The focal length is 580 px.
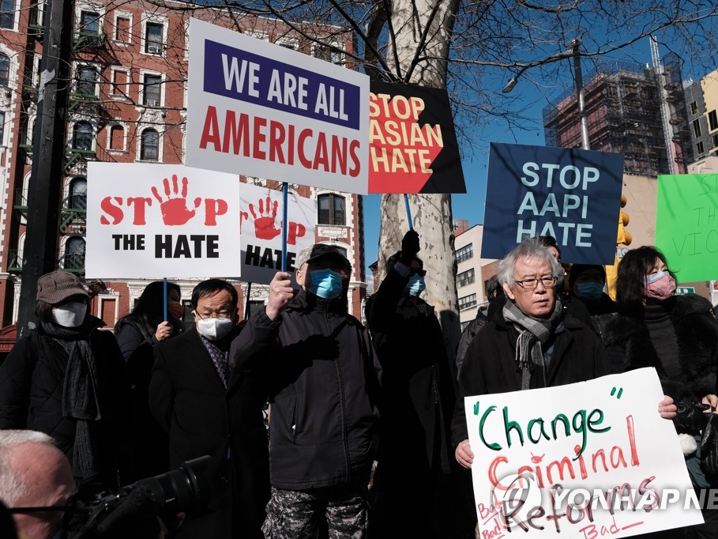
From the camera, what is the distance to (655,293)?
10.2ft

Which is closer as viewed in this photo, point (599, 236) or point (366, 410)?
point (366, 410)

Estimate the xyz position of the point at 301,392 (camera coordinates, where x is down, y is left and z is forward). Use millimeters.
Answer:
(613, 287, 2904)

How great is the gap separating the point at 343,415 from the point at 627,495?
1.31 m

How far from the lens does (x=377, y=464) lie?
4.23 m

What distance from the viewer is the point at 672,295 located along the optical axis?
3136mm

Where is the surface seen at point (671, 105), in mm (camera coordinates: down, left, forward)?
(-16794, -32054, 58526)

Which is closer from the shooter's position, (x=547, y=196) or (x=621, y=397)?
(x=621, y=397)

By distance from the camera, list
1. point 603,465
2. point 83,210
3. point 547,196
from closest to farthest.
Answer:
point 603,465 → point 547,196 → point 83,210

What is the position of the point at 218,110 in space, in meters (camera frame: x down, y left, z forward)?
(-0.85, 0.75, 3.11)

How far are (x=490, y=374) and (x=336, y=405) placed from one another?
804 mm

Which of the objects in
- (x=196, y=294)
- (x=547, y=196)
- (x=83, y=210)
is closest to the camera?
(x=196, y=294)

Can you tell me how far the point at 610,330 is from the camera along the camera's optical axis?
3173 millimetres

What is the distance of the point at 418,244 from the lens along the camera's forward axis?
3445 mm

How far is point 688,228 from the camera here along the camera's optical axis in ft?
13.9

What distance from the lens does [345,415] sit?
2.90 m

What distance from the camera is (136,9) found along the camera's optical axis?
2849 centimetres

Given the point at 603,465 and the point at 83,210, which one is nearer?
the point at 603,465

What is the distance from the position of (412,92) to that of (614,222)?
1908 millimetres

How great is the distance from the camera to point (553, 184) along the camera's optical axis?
14.9ft

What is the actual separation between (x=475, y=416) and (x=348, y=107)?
2.15 meters

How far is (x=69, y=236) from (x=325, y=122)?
31.8 m

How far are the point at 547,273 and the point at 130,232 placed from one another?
3.50m
